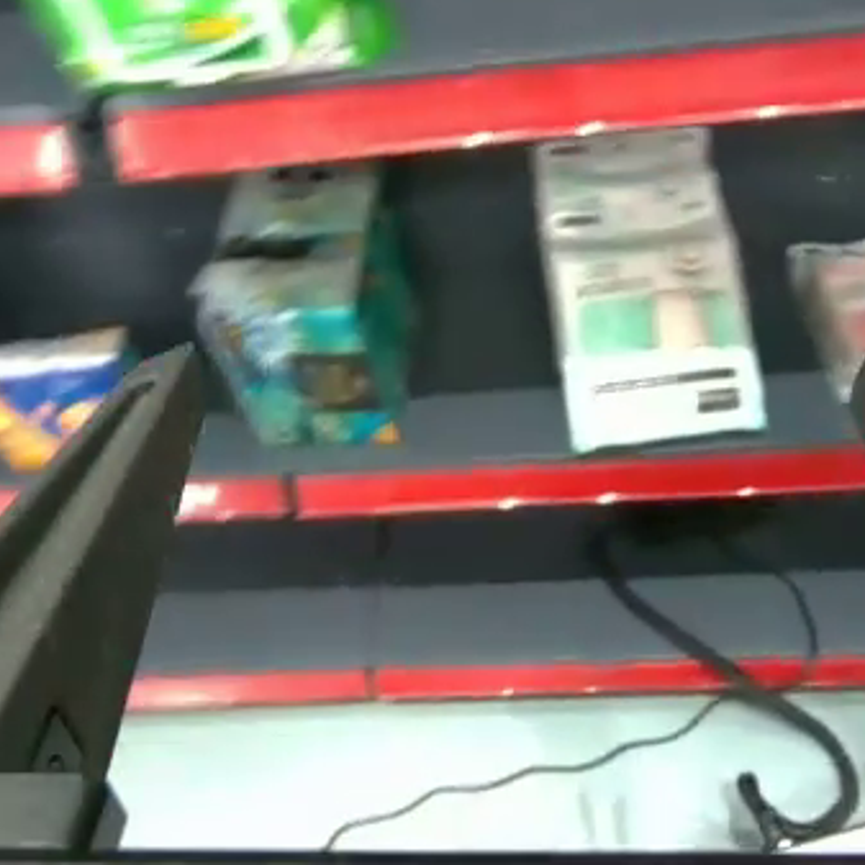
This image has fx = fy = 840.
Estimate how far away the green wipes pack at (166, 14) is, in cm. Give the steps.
Real size ≈ 19.3 cm
Endpoints: (39, 14), (381, 14)
Apparent size = 381 - 39 = 342 px
Depth = focal length * real size / apparent size = 840 * 19.3 / 342 = 47.4 cm
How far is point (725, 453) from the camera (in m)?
0.75
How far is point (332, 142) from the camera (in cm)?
50.0
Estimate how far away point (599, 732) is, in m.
1.11
